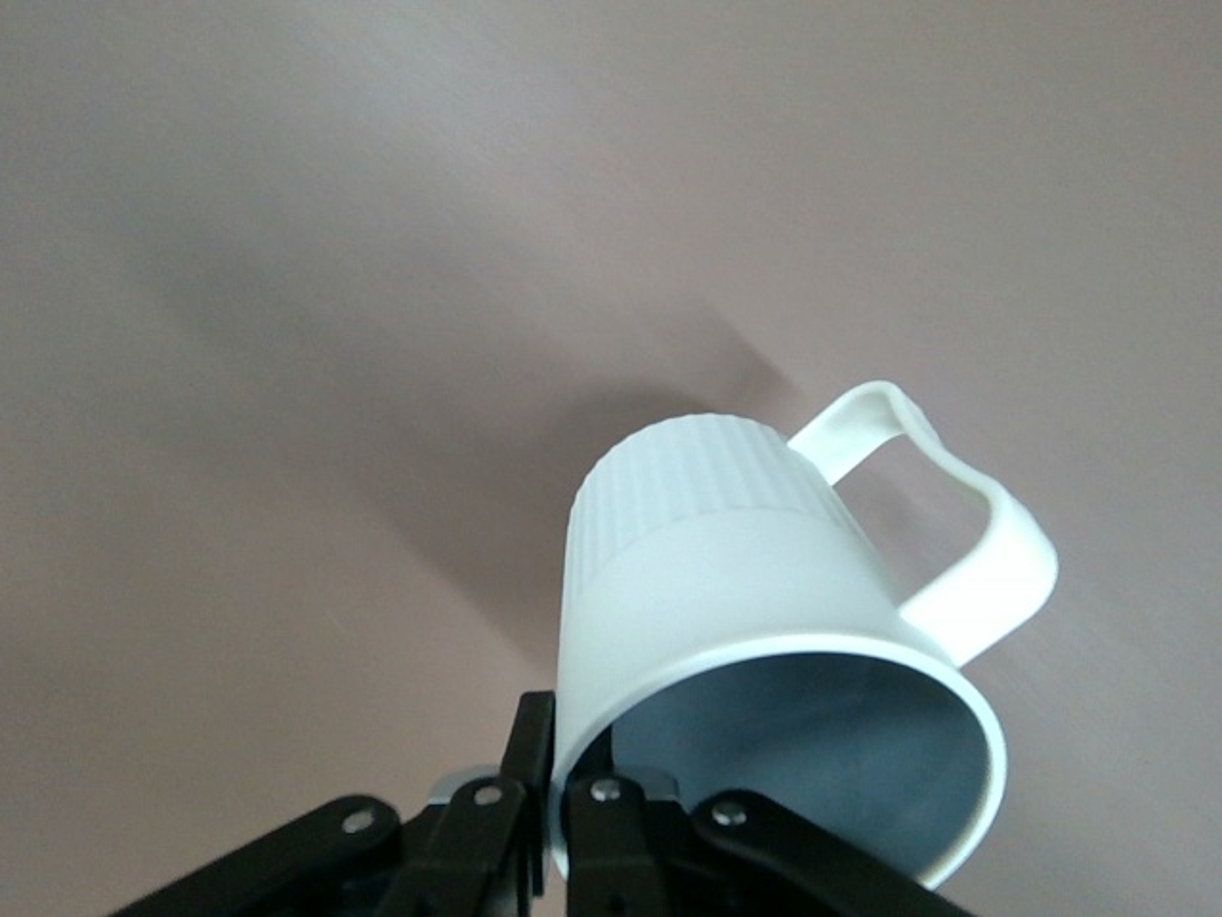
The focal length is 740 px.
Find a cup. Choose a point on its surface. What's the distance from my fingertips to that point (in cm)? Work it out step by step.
Where the fingertips would meet: at (567, 730), depth ≈ 16.4 cm
Cup: at (745, 648), depth ≈ 11.5 cm
Forward = object depth - fingertip depth = 11.5 - 16.4 = -4.9 cm
Right of the fingertips ≈ 3.1 cm
Down from the fingertips ≈ -3.1 cm
Straight-line distance = √(forward² + right² + down²) = √((-4.9)² + 3.1² + (-3.1)²) = 6.6 cm
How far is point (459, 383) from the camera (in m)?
0.25
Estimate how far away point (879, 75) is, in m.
0.24
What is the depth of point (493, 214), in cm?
24.8
